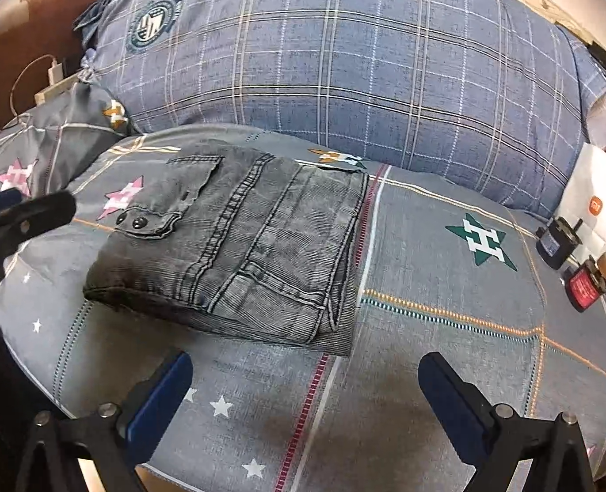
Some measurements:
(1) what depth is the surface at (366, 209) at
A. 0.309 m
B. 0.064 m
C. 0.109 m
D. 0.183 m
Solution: A
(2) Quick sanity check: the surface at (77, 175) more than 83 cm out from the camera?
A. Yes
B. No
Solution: B
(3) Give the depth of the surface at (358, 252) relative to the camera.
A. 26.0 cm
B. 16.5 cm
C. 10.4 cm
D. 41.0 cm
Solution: A
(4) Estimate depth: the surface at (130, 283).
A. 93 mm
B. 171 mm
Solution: B
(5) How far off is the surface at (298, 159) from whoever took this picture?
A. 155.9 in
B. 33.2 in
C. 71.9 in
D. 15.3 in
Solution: D
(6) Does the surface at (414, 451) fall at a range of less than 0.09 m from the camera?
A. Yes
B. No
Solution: B
